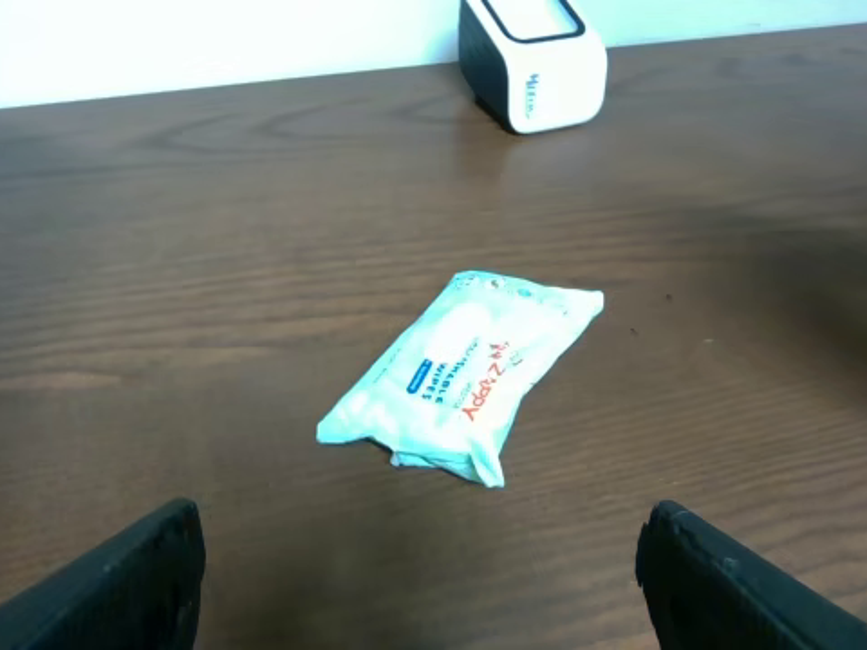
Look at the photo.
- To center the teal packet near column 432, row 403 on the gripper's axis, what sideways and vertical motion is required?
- 0.7 centimeters to the right; 6.4 centimeters down.
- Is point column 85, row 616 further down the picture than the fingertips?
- Yes.
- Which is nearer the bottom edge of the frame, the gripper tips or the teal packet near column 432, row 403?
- The gripper tips.
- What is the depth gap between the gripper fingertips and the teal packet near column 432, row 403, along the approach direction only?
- About 13.5 centimeters.
